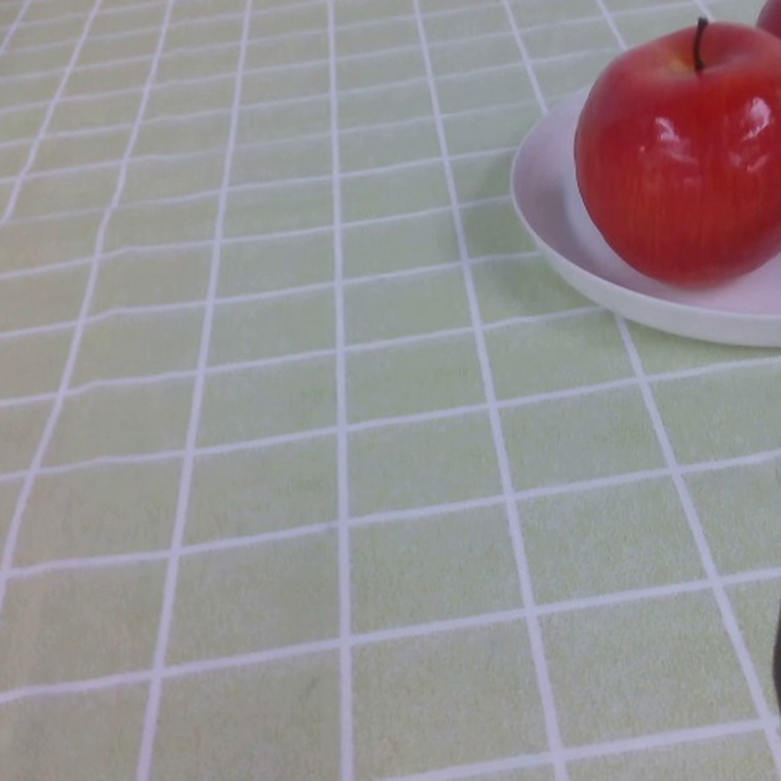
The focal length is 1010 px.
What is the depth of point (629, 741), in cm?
23.5
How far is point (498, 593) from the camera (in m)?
0.27
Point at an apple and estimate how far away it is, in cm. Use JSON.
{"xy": [705, 125], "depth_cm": 29.9}
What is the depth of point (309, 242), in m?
0.41
